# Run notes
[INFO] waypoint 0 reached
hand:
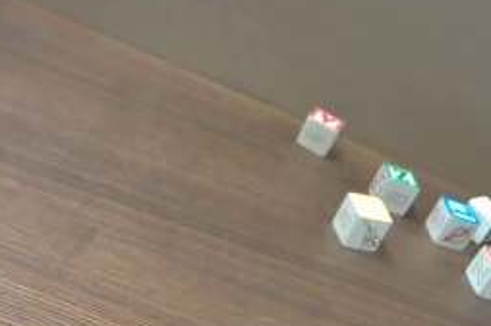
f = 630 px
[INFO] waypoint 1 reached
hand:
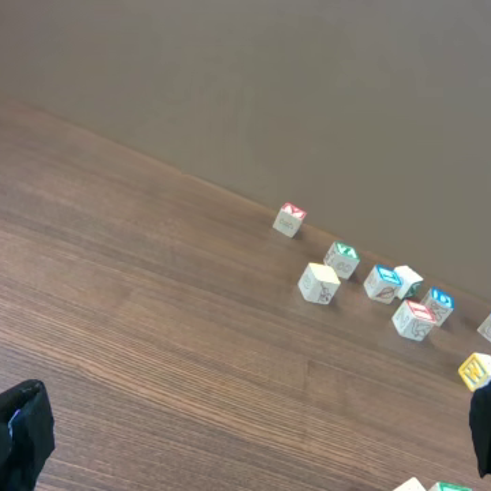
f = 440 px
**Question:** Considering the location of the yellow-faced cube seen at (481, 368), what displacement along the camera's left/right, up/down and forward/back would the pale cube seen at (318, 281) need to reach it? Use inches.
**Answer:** right: 6.5in, down: 3.5in and back: 0.6in

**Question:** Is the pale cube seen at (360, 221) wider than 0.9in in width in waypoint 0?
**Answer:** yes

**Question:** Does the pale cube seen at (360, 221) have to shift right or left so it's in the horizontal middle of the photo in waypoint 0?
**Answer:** left

